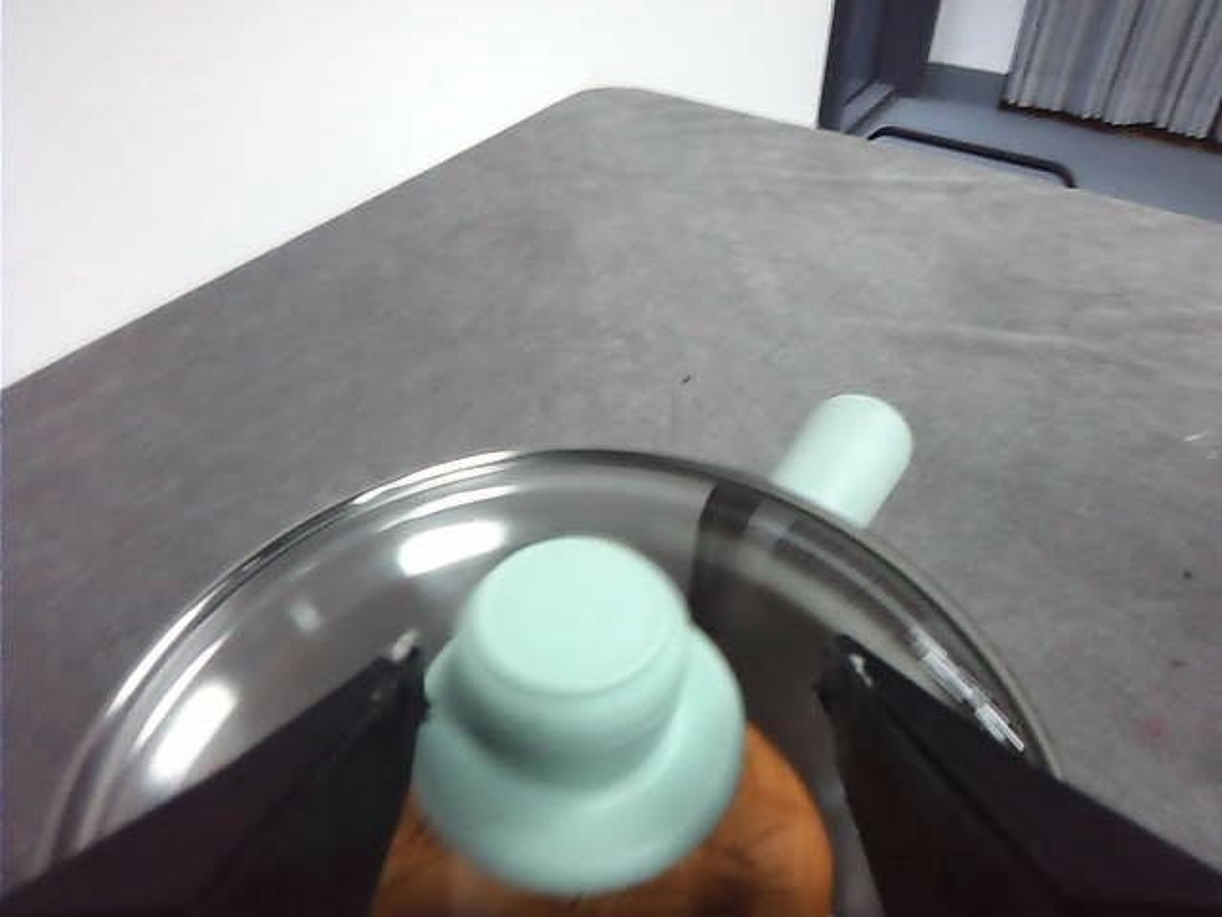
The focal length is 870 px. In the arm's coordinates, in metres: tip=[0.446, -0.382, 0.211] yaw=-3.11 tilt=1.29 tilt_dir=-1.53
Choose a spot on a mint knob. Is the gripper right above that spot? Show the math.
Mint knob: at (577, 713)
Going straight down, the gripper lands at: (632, 668)
Gap right in the picture ≈ -0.006 m
Gap up in the picture ≈ -0.015 m
Picture right, in the arm's axes = (cos(yaw), sin(yaw)) = (cos(-3.11), sin(-3.11)) = (-1.000, -0.032)
Picture up, in the arm's axes = (-sin(yaw), cos(yaw)) = (0.032, -1.000)
Move = gap right · picture right + gap up · picture up = -0.006 · (-1.000, -0.032) + (-0.015) · (0.032, -1.000) = (0.006, 0.015) m
Goal = tip + move = (0.446, -0.382) + (0.006, 0.015) = (0.452, -0.367) m
Length of the move = √(0.006² + 0.015²) = 0.016 m
Lined up (within 0.02 m)? 0.016 < 0.02, so yes
